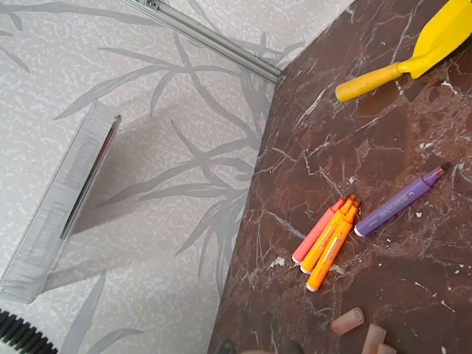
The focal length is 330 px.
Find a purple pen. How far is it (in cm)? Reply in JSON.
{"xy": [424, 183], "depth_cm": 32.0}
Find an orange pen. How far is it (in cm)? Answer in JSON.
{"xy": [324, 266], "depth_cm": 41.7}
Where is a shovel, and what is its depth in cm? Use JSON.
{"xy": [447, 29], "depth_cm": 35.5}
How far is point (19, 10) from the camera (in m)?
0.71
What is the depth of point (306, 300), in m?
0.44
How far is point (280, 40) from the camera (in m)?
0.83
